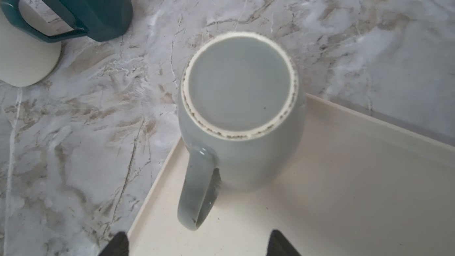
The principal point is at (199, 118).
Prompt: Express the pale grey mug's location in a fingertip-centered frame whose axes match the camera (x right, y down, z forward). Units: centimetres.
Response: (1.8, -5.6, 0.2)

